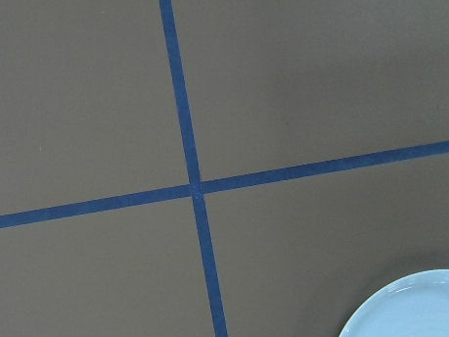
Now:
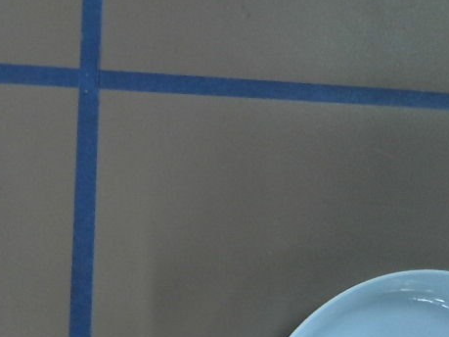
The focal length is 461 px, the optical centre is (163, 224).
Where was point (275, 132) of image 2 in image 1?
[318, 197]
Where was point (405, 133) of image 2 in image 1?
[407, 178]
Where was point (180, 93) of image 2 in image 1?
[253, 185]
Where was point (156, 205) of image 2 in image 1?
[251, 258]
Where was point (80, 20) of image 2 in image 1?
[183, 153]
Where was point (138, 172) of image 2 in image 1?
[237, 241]
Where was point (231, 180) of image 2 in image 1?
[295, 234]
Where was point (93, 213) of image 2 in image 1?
[215, 271]
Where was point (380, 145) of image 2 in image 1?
[390, 190]
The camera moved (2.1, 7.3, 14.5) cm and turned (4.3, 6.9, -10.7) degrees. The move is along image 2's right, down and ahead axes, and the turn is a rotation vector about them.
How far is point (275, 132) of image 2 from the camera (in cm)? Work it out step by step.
Same point in image 1: (318, 197)
Lens distortion: small
With the camera's turn undone = (318, 197) rotated by (-4.3, -6.9, 10.7) degrees = (258, 255)
Parallax in y = 255 − 132 = 123 px
Pixels from centre = 255 − 224 = 31 px
Depth = (focal length × move down − pixels from centre × move ahead) ÷ parallax = (461 × 7.3 − 31 × 14.5) ÷ 123 = (3365.3 − 449.5) ÷ 123 = 2915.8 ÷ 123 = 23.7 cm
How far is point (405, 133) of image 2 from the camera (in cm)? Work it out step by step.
Same point in image 1: (407, 178)
Lens distortion: small
With the camera's turn undone = (407, 178) rotated by (-4.3, -6.9, 10.7) degrees = (341, 253)
Parallax in y = 253 − 133 = 120 px
Pixels from centre = 253 − 224 = 29 px
Depth = (focal length × move down − pixels from centre × move ahead) ÷ parallax = (461 × 7.3 − 29 × 14.5) ÷ 120 = (3365.3 − 420.5) ÷ 120 = 2944.8 ÷ 120 = 24.5 cm
